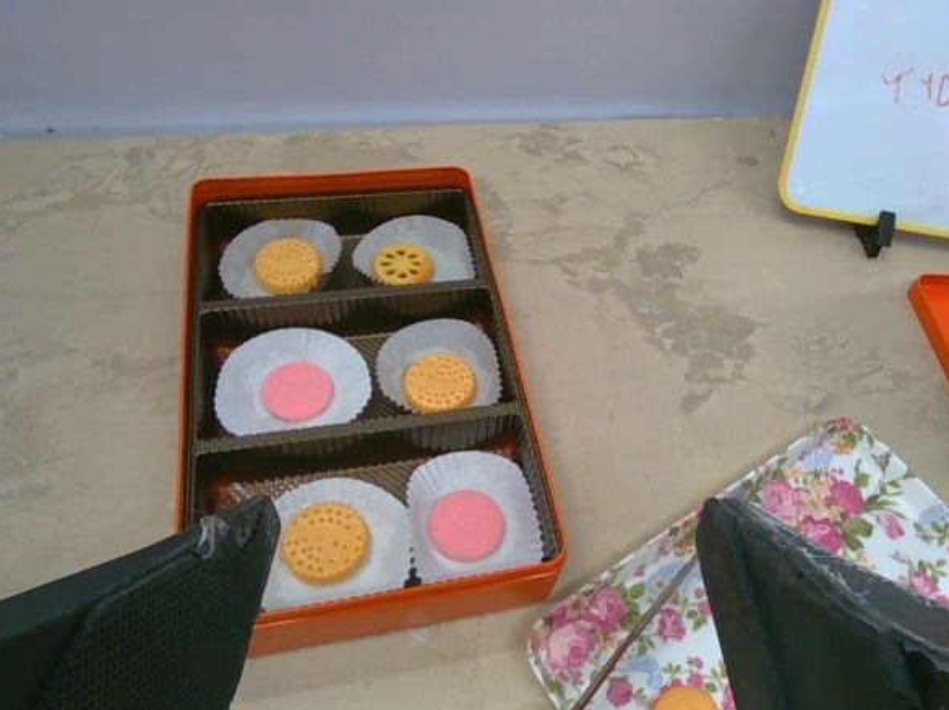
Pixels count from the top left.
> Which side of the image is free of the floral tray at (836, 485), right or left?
left
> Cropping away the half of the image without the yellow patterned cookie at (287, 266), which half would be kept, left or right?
left
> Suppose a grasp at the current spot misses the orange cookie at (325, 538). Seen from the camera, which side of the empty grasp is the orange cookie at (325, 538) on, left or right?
left
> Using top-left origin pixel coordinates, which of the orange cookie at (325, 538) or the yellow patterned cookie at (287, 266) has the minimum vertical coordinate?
the yellow patterned cookie
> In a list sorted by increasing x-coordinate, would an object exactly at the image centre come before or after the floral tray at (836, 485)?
before
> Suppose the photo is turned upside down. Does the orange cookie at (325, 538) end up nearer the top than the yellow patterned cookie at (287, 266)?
yes
